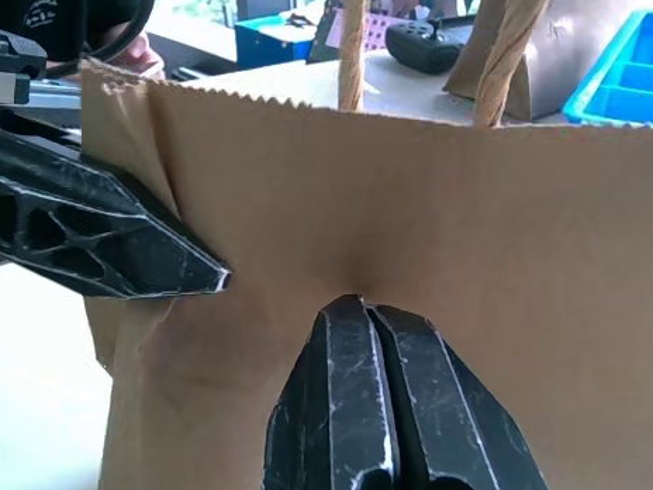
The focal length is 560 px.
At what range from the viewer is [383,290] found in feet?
0.33

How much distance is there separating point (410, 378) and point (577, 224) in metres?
0.04

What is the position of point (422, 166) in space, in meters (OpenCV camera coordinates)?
(0.016, -0.013, 0.091)

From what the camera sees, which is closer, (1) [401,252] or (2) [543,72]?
(1) [401,252]

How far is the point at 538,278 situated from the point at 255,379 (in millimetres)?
61

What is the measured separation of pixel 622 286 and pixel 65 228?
103mm

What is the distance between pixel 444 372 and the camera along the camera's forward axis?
0.07m

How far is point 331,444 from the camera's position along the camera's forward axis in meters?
0.06

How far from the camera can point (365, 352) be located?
0.07 metres

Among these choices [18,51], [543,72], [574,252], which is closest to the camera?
[574,252]

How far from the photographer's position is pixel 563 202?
87 millimetres

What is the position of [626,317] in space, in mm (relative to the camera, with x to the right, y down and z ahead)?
(50, 12, 92)

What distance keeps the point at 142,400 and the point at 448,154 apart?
8.0 centimetres

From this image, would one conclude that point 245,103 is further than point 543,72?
No

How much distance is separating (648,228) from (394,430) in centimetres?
5.3

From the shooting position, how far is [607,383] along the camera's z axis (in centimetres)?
9.7

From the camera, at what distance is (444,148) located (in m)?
0.09

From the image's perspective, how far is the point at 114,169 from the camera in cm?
11.1

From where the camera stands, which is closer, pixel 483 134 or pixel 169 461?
pixel 483 134

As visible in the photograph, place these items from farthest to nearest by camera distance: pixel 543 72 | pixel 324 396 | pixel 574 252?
pixel 543 72 > pixel 574 252 > pixel 324 396

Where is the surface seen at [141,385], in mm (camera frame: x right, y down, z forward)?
(-39, 29, 115)

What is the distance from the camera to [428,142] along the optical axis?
0.09 meters

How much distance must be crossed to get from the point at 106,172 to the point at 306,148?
4.4 centimetres
